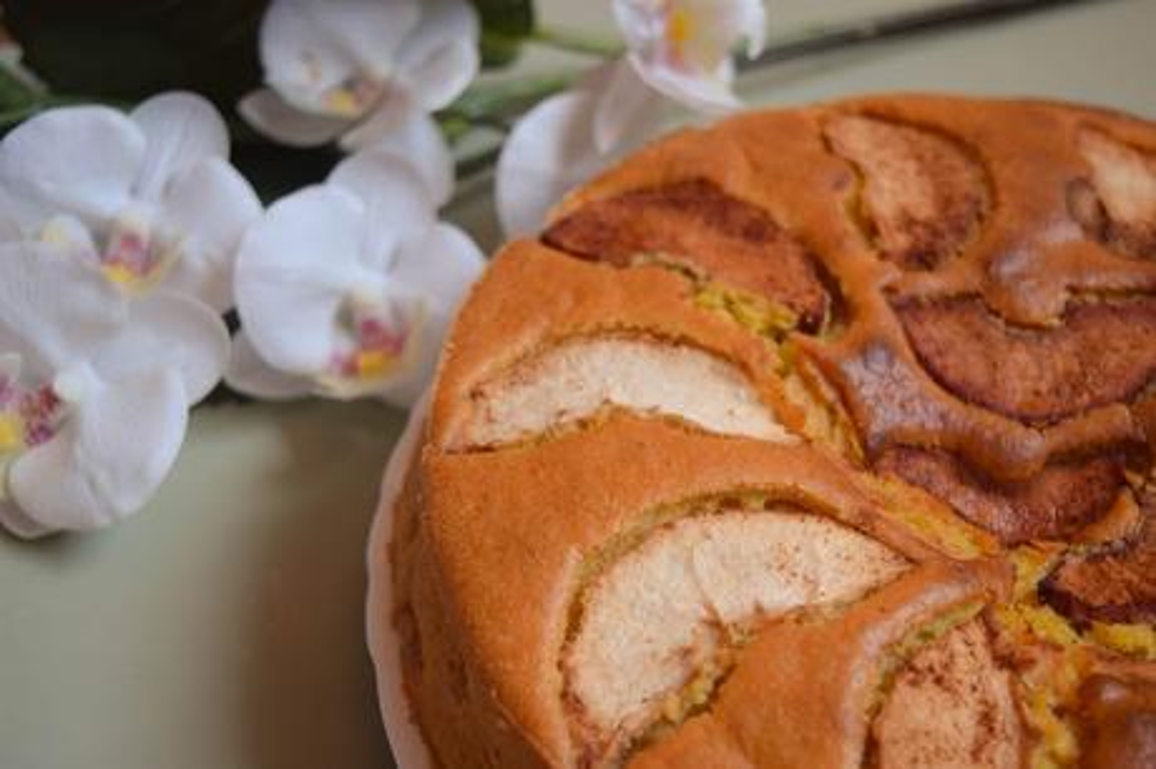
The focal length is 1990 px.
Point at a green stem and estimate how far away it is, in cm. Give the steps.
Location: (576, 41)
Opposite edges: (531, 33), (621, 51)
Size in the image = √((621 - 531)² + (51 - 33)²) = 92 px
Actual size ≈ 2.9 cm
Distance from the camera = focal length × actual size / size in the image = 1990 × 2.9 / 92 = 62.7 cm
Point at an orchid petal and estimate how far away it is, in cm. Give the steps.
Location: (300, 277)
Opposite edges: (277, 368), (322, 187)
Size in the image = √((322 - 277)² + (368 - 187)²) = 187 px
Actual size ≈ 5.2 cm
Distance from the camera = focal length × actual size / size in the image = 1990 × 5.2 / 187 = 55.3 cm
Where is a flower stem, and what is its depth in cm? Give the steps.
Location: (506, 96)
Opposite edges: (443, 116), (576, 76)
Size in the image = √((576 - 443)² + (116 - 76)²) = 139 px
Actual size ≈ 4.4 cm
Distance from the camera = focal length × actual size / size in the image = 1990 × 4.4 / 139 = 63.0 cm
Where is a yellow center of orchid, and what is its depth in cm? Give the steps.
Location: (370, 343)
Opposite edges: (338, 388), (398, 307)
Size in the image = √((398 - 338)² + (388 - 307)²) = 101 px
Actual size ≈ 2.8 cm
Distance from the camera = focal length × actual size / size in the image = 1990 × 2.8 / 101 = 55.2 cm
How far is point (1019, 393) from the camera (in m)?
0.497
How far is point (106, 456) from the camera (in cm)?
51.6
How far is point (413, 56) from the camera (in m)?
0.602
